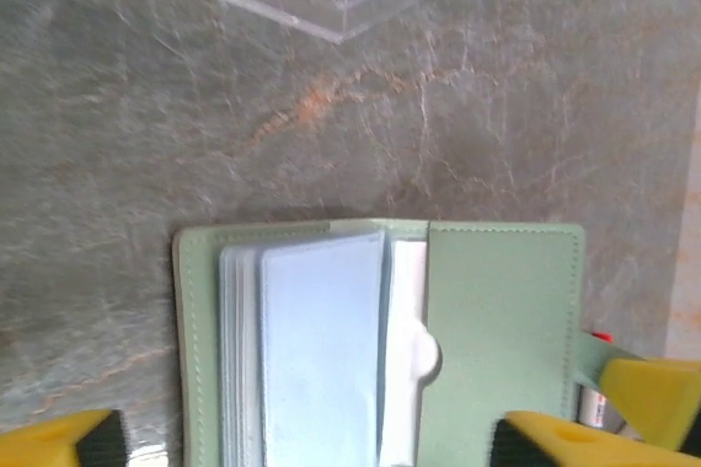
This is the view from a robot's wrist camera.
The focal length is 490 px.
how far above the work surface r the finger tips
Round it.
6 centimetres
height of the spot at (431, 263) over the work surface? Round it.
2 centimetres
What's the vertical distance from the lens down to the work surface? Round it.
12 centimetres
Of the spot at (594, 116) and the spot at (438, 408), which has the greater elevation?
the spot at (438, 408)
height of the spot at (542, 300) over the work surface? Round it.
5 centimetres
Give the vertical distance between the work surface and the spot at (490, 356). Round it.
4 centimetres
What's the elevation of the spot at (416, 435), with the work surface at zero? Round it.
2 centimetres
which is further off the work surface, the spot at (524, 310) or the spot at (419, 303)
the spot at (524, 310)
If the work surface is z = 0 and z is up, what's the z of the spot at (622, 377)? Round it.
7 centimetres
